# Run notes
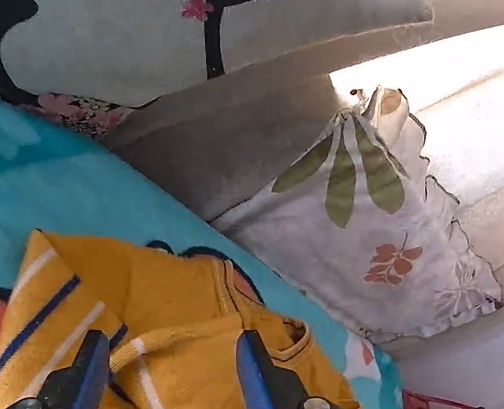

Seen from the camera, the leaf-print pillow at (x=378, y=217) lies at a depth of 32.1cm.
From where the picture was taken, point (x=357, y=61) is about 25.4cm away.
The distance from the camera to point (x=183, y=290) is 24.4cm.
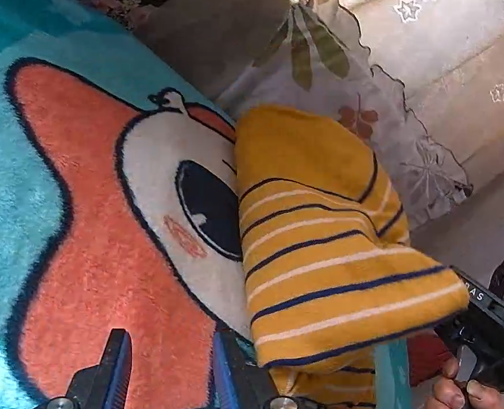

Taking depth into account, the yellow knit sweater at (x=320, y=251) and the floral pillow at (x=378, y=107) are 28.7cm apart.
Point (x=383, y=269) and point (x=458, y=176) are 44.9cm apart.
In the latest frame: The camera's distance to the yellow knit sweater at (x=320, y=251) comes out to 27.5cm.
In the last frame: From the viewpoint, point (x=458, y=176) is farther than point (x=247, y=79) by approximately 12.9cm.
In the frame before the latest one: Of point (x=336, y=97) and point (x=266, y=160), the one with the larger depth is point (x=266, y=160).
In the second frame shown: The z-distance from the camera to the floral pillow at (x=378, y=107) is 46.6cm.
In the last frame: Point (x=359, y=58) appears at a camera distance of 43.4cm.
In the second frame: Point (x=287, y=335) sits 24.2cm from the camera.
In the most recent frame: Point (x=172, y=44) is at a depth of 44.9cm.
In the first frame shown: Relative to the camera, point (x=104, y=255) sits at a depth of 20.8cm.
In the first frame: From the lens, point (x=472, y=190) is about 38.1cm away.
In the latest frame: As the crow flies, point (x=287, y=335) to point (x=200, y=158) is 19.0cm.
